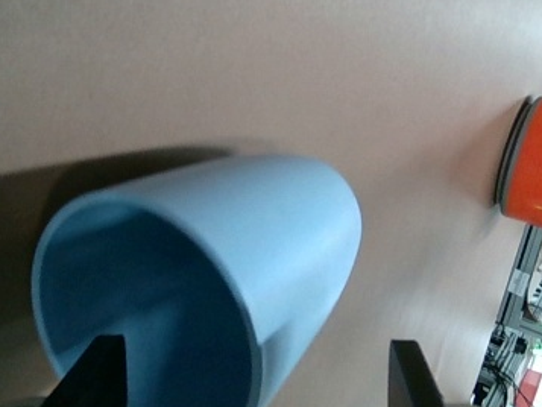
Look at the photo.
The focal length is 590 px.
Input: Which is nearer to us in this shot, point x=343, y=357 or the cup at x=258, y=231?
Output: The cup at x=258, y=231, by the look of it.
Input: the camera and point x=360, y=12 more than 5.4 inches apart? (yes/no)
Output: yes
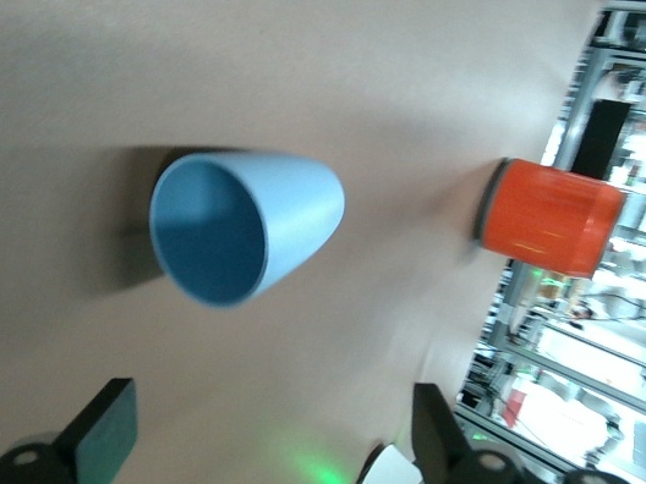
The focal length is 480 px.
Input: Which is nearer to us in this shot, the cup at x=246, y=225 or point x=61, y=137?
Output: Point x=61, y=137, by the look of it.
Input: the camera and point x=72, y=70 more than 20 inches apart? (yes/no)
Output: no
